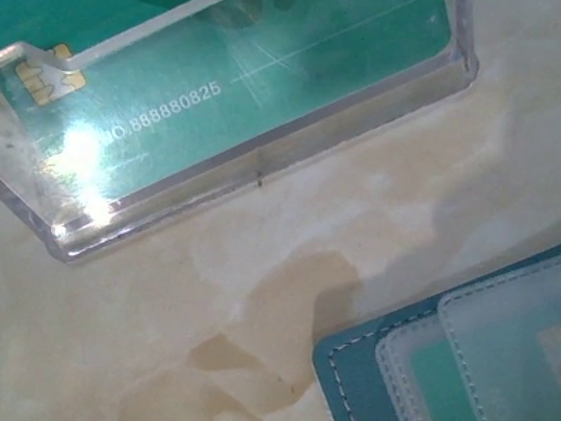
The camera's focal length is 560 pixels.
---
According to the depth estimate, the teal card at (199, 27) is 10.9 centimetres from the camera.
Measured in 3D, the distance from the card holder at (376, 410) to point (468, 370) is 1.8 centimetres.
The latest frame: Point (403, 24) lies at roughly 11.5 centimetres from the camera.
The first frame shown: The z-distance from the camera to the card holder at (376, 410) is 10.2 centimetres.
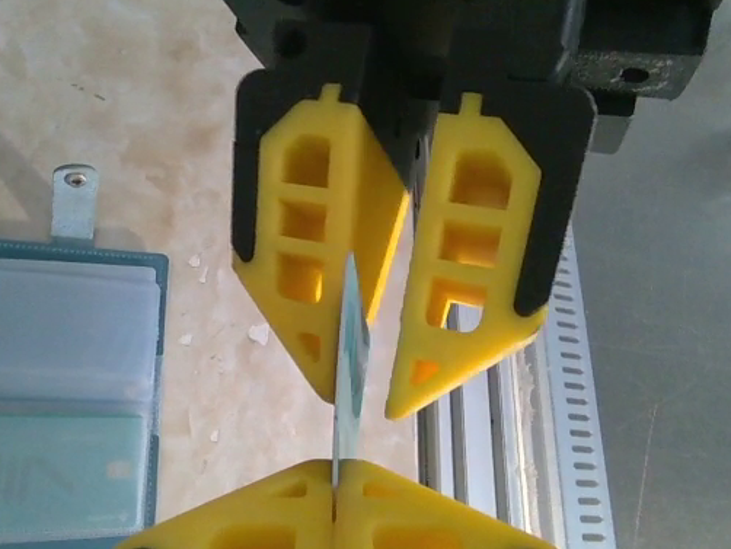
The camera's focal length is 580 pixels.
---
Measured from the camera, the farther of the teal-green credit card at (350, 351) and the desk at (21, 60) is the desk.
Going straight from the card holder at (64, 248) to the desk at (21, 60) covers 12.9 centimetres.
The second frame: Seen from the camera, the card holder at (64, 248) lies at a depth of 29.9 centimetres.
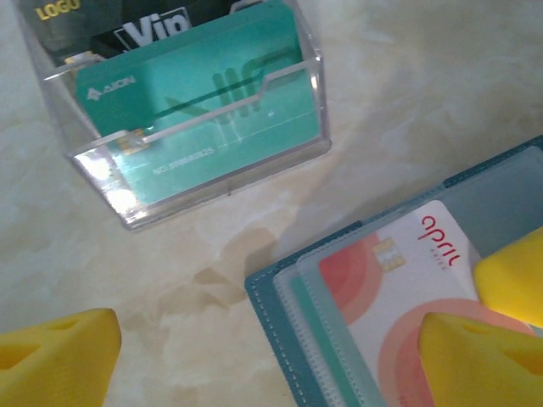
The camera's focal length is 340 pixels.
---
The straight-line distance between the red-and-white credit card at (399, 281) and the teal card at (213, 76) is 10.9 centimetres.
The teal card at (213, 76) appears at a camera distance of 13.1 centimetres.
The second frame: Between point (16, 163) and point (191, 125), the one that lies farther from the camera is point (191, 125).
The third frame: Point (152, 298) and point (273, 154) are 8.4 centimetres apart.
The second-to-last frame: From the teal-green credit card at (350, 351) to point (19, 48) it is 34.2 centimetres.
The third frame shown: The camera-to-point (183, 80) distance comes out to 12.9 centimetres.
